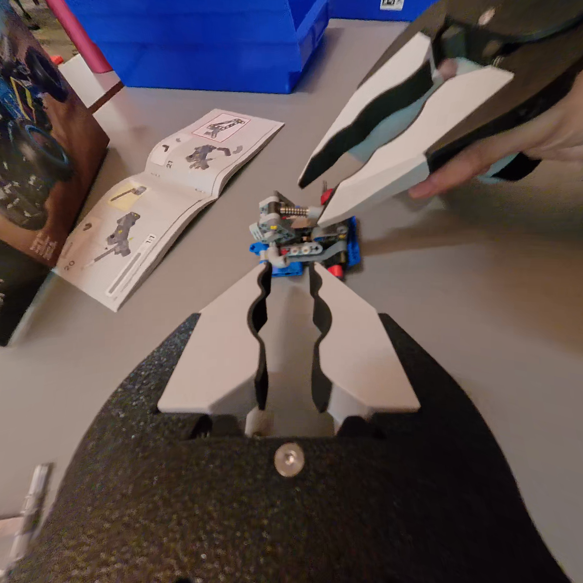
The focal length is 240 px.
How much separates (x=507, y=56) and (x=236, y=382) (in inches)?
6.72

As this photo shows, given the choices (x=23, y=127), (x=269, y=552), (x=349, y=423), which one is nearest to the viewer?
(x=269, y=552)

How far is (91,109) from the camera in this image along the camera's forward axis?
1.154ft

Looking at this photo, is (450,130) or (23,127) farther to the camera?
(23,127)

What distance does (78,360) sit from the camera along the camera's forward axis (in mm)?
176

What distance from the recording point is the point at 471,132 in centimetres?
10.6

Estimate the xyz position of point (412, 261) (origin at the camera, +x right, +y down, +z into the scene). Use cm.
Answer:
(9.3, -2.3, 18.8)

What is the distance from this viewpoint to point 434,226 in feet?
0.658

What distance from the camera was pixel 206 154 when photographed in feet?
0.849

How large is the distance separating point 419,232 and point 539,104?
104 mm

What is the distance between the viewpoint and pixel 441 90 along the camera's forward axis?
0.119m

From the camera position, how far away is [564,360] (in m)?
0.146

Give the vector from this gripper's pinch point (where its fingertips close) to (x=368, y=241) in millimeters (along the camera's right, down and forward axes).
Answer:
(63, -26, 48)

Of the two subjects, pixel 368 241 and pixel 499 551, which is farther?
pixel 368 241

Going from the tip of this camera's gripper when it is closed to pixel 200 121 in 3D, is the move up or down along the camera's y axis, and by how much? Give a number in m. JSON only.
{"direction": "up", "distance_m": 0.196}

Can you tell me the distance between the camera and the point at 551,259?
6.98 inches

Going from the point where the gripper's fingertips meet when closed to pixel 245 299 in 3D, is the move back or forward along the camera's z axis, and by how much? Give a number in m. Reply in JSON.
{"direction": "back", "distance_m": 0.050}

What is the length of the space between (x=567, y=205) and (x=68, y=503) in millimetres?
325

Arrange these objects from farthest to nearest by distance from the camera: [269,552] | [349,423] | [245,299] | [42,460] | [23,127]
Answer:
[23,127], [42,460], [245,299], [349,423], [269,552]

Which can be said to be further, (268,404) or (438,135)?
(268,404)

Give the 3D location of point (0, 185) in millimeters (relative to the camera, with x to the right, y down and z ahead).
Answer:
(-216, -78, 181)

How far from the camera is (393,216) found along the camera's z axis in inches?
8.28

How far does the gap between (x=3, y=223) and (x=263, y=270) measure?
0.691 ft

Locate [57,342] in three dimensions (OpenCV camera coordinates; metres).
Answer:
(-0.176, 0.038, 0.184)

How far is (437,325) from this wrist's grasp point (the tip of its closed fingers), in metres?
0.105

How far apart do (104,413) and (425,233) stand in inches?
8.73

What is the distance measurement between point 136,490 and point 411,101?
0.205 metres
